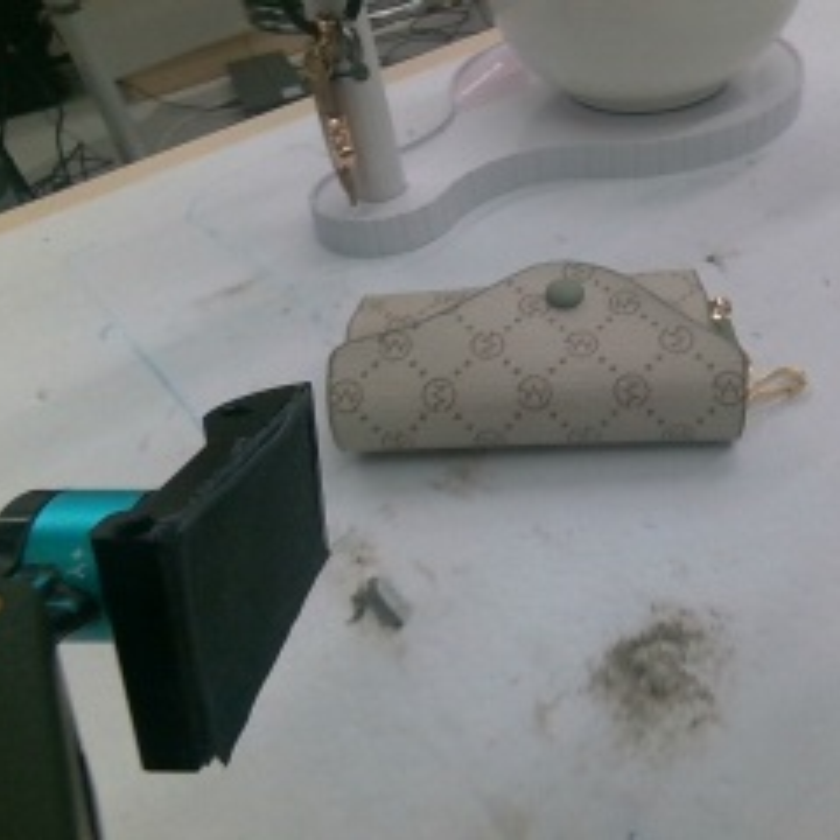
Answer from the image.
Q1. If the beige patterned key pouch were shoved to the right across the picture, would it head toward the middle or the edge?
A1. the edge

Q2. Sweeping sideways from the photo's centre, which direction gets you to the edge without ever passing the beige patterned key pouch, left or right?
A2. left

